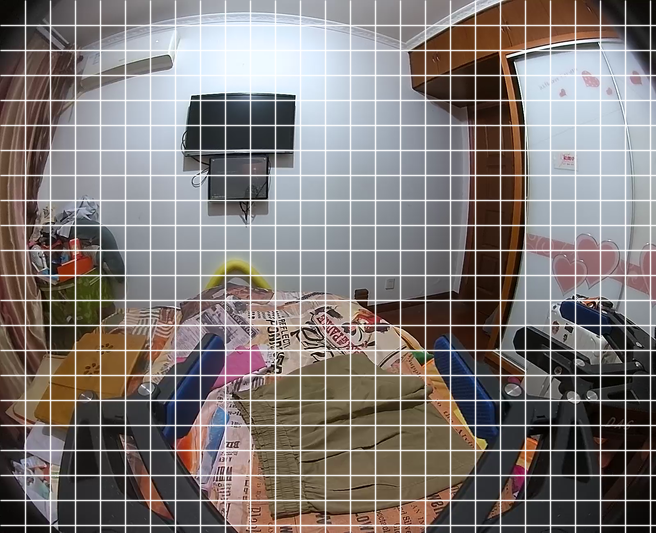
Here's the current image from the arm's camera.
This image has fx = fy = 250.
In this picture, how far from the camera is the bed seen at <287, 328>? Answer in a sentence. I'd estimate 0.84 m.
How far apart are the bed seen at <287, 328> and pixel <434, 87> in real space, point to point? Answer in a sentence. My estimate is 2.21 m.
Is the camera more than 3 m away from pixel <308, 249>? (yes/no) no
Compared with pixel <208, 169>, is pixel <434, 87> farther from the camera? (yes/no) yes
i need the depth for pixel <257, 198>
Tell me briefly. Roughly 1.56 m.
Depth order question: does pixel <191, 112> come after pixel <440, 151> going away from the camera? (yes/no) no
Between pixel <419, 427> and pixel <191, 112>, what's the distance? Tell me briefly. About 1.90 m apart.
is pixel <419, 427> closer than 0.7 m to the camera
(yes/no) yes
